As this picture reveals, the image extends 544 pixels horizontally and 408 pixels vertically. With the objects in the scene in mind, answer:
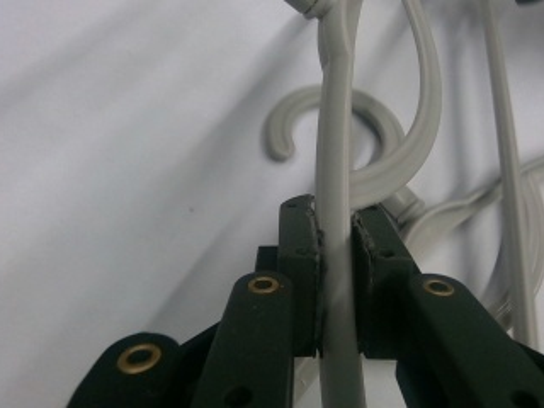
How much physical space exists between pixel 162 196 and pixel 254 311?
10.2 cm

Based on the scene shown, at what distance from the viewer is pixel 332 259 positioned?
0.092 m

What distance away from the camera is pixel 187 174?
0.162 metres

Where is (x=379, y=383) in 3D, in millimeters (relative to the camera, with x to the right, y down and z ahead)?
(33, 54, 109)

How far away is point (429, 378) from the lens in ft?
0.200

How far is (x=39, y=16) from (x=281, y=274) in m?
0.207

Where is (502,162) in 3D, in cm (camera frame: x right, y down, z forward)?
(11.5, -2.1, 17.6)

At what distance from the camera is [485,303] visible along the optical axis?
13.7 centimetres

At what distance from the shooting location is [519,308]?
13.5 cm

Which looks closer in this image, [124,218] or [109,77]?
[124,218]

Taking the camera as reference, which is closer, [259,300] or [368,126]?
[259,300]

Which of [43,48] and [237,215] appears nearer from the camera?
[237,215]

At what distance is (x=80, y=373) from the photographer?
0.405 ft

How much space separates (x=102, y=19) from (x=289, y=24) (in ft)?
0.334

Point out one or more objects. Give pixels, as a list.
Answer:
- grey hanger (332, 153)

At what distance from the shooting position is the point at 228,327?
0.062 metres

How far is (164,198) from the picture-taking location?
0.509ft

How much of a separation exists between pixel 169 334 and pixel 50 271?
5.0cm
